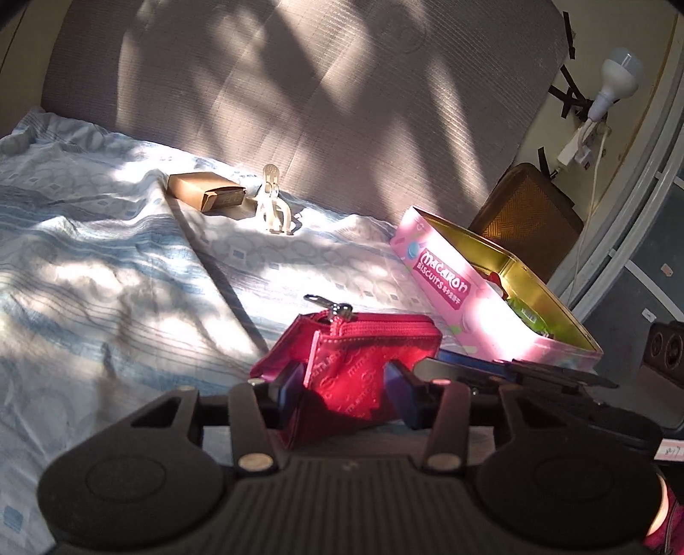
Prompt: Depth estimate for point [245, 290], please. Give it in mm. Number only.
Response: 240

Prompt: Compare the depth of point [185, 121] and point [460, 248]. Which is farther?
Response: point [460, 248]

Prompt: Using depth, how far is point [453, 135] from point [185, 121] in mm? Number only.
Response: 410

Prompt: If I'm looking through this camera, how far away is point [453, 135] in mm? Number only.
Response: 457

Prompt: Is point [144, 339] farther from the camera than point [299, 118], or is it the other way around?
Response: point [299, 118]

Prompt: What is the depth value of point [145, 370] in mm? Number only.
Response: 141

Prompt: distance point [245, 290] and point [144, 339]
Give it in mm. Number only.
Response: 97

